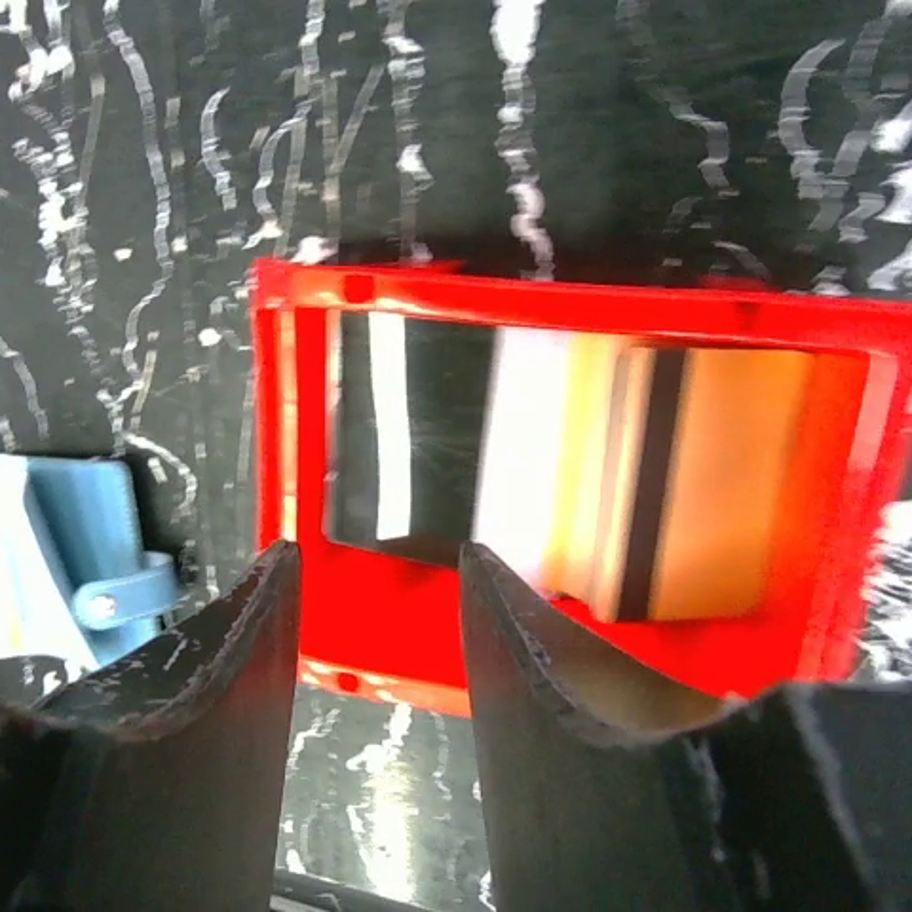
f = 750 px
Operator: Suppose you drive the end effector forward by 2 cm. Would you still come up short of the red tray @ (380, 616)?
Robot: yes
